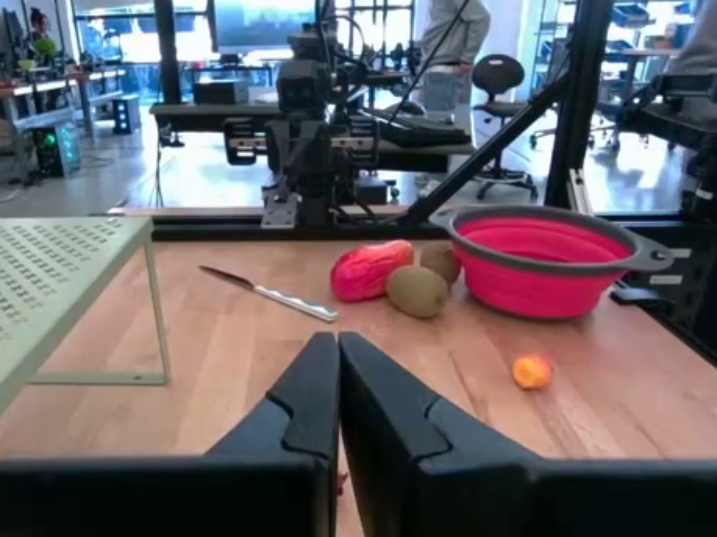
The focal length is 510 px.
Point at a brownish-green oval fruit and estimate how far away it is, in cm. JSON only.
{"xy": [416, 286], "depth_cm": 54.5}
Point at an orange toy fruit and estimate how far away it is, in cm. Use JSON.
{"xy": [530, 367], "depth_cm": 42.9}
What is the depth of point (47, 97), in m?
5.144
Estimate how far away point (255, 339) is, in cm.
52.0
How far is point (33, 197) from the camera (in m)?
4.226
